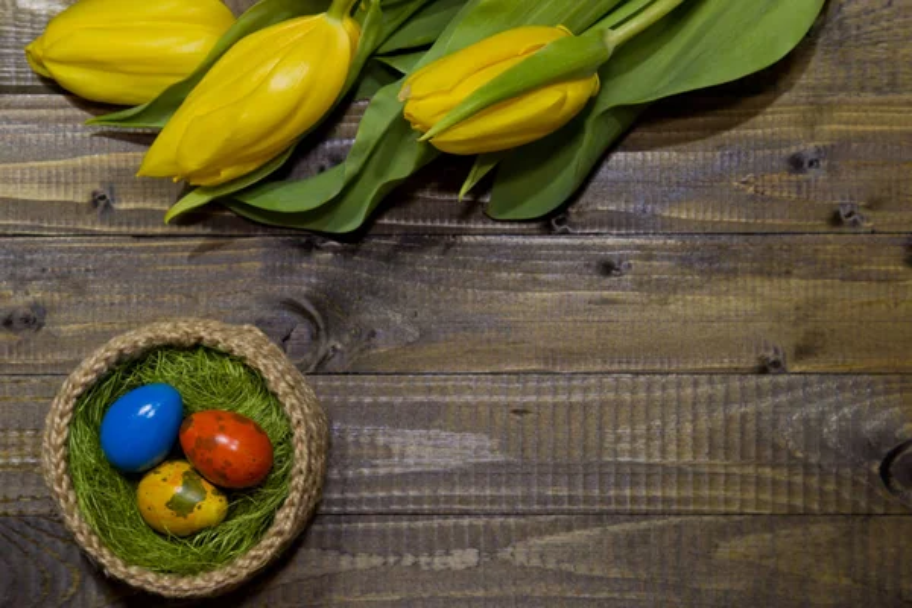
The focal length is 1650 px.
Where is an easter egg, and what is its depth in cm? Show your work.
Position in the image: (227, 447)
Edges: (181, 424), (268, 471)
Size in the image = sqrt((268 - 181)^2 + (471 - 424)^2) = 99 px
Physical size ≈ 3.2 cm
Depth = focal length * physical size / size in the image = 1650 * 3.2 / 99 = 53.3 cm
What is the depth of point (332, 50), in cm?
53.8
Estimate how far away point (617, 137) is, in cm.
56.7
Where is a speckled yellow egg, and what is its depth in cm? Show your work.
Position in the image: (180, 500)
Edges: (137, 488), (225, 514)
Size in the image = sqrt((225 - 137)^2 + (514 - 488)^2) = 92 px
Physical size ≈ 3.0 cm
Depth = focal length * physical size / size in the image = 1650 * 3.0 / 92 = 53.8 cm
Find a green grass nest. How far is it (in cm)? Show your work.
Position in the image: (120, 490)
Edges: (133, 563), (227, 356)
Size in the image = sqrt((227 - 133)^2 + (563 - 356)^2) = 227 px
Physical size ≈ 7.5 cm
Depth = focal length * physical size / size in the image = 1650 * 7.5 / 227 = 54.5 cm
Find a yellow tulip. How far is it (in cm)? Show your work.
Position in the image: (256, 101)
Edges: (146, 175), (356, 23)
Size in the image = sqrt((356 - 146)^2 + (175 - 23)^2) = 259 px
Physical size ≈ 8.4 cm
Depth = focal length * physical size / size in the image = 1650 * 8.4 / 259 = 53.5 cm
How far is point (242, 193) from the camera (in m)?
0.559
